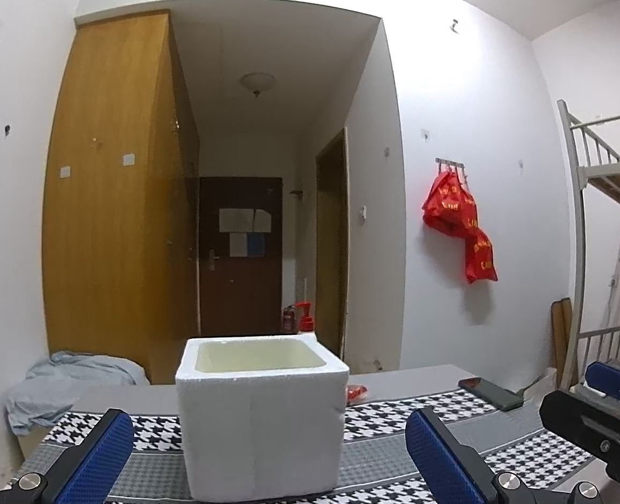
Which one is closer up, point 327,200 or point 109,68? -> point 109,68
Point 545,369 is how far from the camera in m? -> 1.89
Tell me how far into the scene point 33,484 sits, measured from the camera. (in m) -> 0.04
